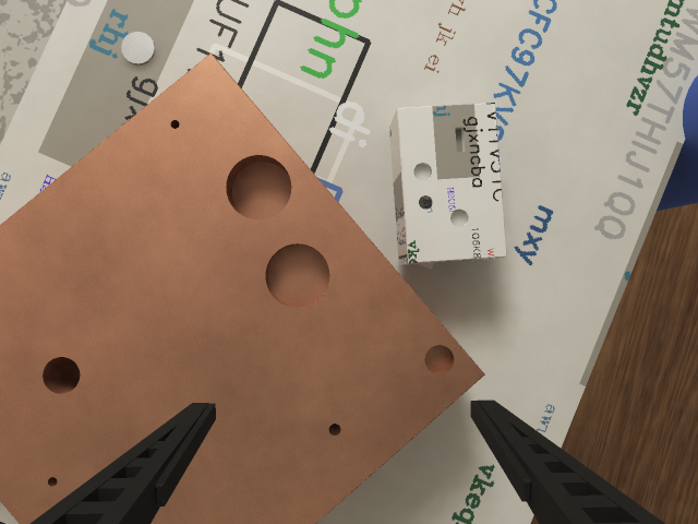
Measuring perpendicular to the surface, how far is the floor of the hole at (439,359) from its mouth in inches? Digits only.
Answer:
0.3
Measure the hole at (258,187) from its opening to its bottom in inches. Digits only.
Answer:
0.6
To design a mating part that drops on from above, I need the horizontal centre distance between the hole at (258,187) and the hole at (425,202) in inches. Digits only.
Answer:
3.5
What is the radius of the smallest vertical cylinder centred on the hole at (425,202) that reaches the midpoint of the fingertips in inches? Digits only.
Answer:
3.5
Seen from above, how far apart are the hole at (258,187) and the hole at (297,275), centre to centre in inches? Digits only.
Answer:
1.9
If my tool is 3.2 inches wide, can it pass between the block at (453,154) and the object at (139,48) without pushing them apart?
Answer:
Yes
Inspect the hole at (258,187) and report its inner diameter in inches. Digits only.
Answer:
1.3
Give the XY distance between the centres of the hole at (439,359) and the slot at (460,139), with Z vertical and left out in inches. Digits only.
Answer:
4.6
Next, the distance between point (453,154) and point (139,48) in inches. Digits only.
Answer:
7.9
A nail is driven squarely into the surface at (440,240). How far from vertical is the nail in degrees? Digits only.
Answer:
0
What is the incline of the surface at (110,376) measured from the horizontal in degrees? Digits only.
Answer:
0
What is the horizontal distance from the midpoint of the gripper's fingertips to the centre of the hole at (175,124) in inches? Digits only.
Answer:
5.4
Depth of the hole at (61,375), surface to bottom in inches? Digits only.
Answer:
1.1
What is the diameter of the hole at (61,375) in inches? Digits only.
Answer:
0.7
